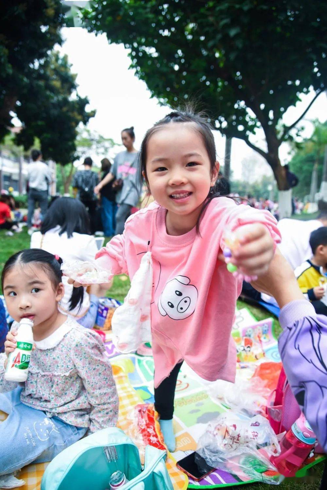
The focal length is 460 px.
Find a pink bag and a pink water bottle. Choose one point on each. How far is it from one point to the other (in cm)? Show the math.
Pink bag: at (282, 406), depth ≈ 138.6 cm
Pink water bottle: at (294, 447), depth ≈ 126.5 cm
Offset in the image plane ≈ 7.1 cm
Depth offset = 138.6 - 126.5 = 12.1 cm
Straight-line distance = sqrt(offset in the image plane^2 + depth offset^2) = sqrt(7.1^2 + 12.1^2) = 14.0 cm
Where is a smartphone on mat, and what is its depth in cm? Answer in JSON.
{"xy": [195, 466], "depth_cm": 135.1}
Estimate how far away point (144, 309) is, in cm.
127.0
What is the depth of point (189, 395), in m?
1.713
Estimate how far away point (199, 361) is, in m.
1.173
